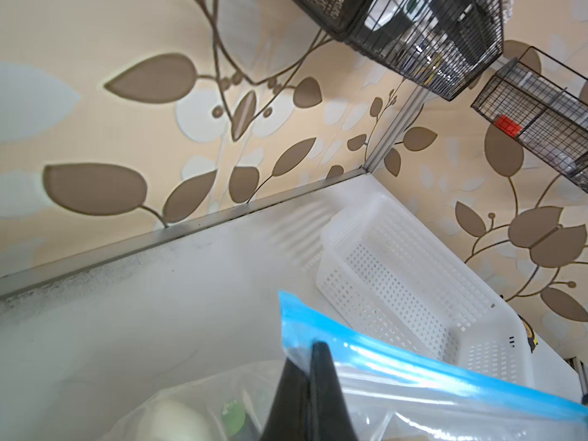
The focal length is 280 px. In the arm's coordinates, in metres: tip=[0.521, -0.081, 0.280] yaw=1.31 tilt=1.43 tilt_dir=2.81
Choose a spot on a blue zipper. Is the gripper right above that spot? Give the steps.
Blue zipper: pixel (406, 361)
Spot straight below the gripper: below the image
Gap right in the image: about 0.049 m
Gap up in the image: about 0.010 m
Image right, in the arm's axes = (cos(yaw), sin(yaw)) = (cos(1.31), sin(1.31)) = (0.258, 0.966)
Image up, in the arm's axes = (-sin(yaw), cos(yaw)) = (-0.966, 0.258)
Move = gap right * image right + gap up * image up = 0.049 * (0.258, 0.966) + 0.010 * (-0.966, 0.258) = (0.003, 0.050) m
New position = tip + move = (0.521, -0.081) + (0.003, 0.050) = (0.524, -0.031) m
Distance to move = sqrt(0.003^2 + 0.050^2) = 0.050 m
Lined up (within 0.02 m)? 0.050 >= 0.02, so no
